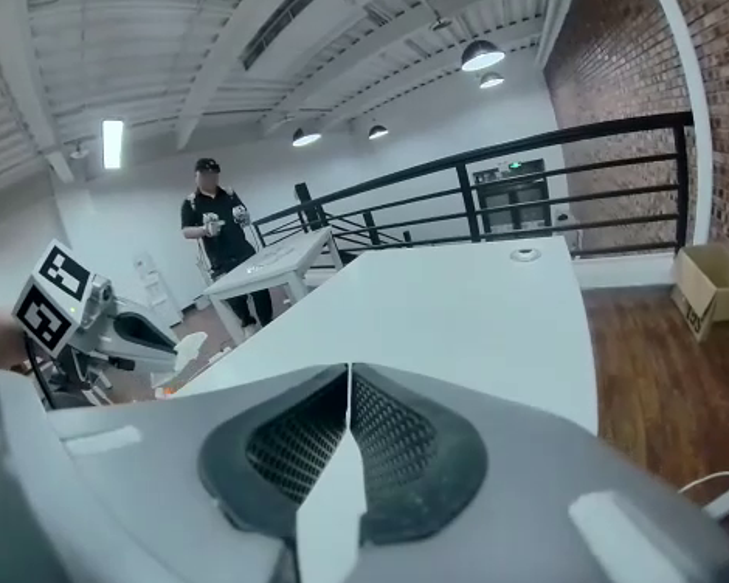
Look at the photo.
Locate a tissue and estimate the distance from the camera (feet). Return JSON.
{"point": [190, 344], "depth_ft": 0.8}
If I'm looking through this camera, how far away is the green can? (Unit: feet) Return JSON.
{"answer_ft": null}
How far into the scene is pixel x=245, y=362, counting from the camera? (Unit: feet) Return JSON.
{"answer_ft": 1.4}
